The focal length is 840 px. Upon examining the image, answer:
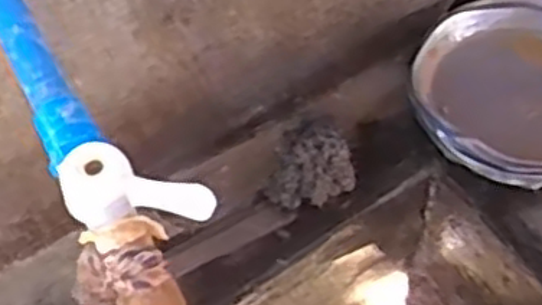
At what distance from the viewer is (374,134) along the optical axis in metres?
0.807

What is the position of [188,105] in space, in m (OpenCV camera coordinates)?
(-0.072, -0.041, 0.739)

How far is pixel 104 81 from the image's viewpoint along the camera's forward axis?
662 mm

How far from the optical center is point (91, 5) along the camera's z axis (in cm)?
60.1

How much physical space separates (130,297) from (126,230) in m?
0.030

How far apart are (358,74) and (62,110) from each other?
0.483 m

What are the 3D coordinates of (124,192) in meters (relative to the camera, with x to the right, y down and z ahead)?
(-0.061, 0.016, 0.357)

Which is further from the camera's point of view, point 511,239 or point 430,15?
point 430,15

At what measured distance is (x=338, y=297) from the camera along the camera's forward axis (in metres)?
0.846

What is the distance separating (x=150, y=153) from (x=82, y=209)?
1.277 ft

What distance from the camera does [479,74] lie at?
78.7 centimetres

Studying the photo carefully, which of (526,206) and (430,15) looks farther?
(430,15)

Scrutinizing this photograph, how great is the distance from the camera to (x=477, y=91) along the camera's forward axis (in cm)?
77.0

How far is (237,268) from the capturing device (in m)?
0.727

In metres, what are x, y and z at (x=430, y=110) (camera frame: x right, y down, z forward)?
(0.146, -0.039, 0.755)

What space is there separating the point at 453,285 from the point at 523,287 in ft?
0.584

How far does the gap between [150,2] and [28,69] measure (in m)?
0.222

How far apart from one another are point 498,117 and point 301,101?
0.192 m

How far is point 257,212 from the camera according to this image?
2.498 ft

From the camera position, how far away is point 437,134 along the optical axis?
2.495 ft
